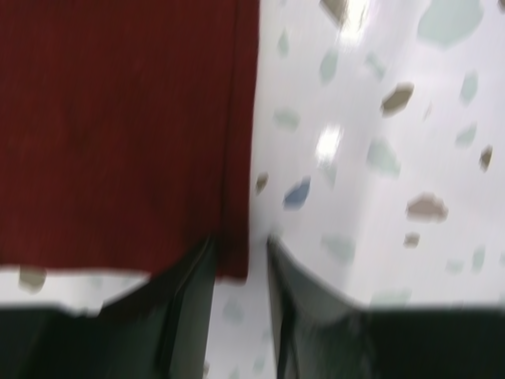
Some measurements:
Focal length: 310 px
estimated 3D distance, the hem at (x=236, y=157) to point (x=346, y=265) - 3.2in
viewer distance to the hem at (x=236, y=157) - 5.3in
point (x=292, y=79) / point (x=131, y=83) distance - 2.6in
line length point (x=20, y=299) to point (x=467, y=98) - 9.5in
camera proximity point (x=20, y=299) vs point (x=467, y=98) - point (x=467, y=98)
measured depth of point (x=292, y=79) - 4.9in
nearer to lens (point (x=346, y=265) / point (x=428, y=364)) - point (x=428, y=364)
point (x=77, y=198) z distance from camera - 5.6in
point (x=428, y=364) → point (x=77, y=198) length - 6.0in
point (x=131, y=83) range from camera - 4.8in
